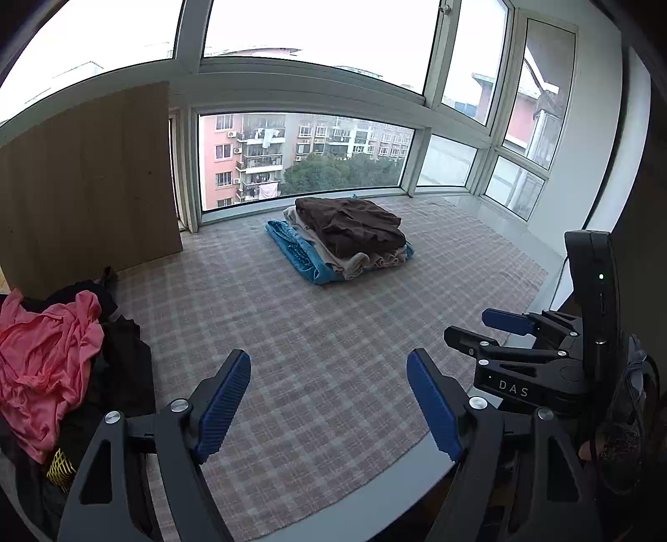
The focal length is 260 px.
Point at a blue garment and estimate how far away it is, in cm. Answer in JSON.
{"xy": [292, 245], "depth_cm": 59.1}
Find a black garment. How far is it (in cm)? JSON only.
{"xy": [350, 226], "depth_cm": 58.1}
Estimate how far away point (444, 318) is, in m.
0.531
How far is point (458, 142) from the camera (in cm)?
112.3
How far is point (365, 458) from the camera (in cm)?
29.0
